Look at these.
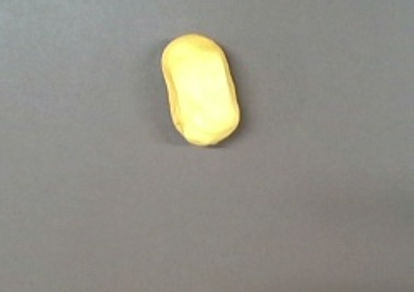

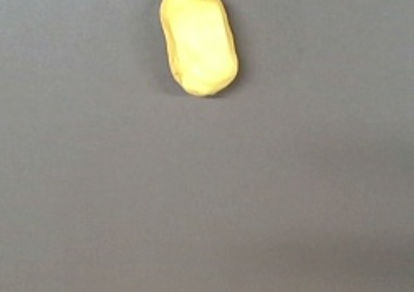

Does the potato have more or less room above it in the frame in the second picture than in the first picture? Less.
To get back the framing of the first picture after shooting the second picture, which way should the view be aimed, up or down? Up.
